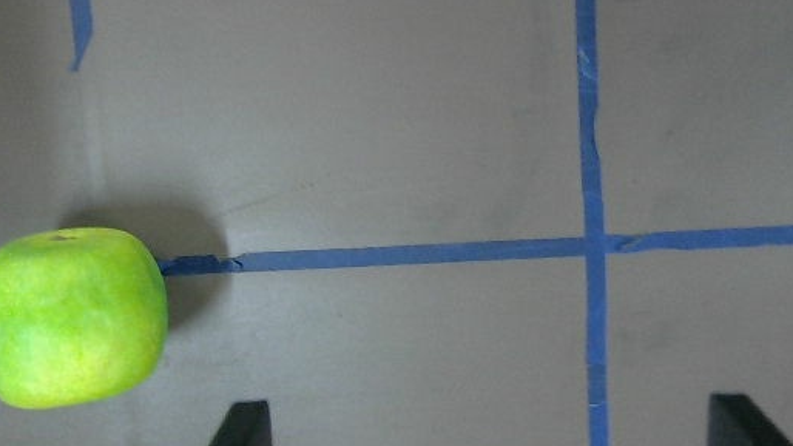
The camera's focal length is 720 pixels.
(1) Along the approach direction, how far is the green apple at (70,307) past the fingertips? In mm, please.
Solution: For the fingertips to be even with the green apple at (70,307), the arm must advance 135 millimetres.
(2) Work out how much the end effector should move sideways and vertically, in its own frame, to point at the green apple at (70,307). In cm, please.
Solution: Aligning the claw with the green apple at (70,307) in the gripper's own frame takes 16.2 centimetres left and 2.1 centimetres down.
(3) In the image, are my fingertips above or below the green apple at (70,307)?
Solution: In the image, the fingertips are below the green apple at (70,307).
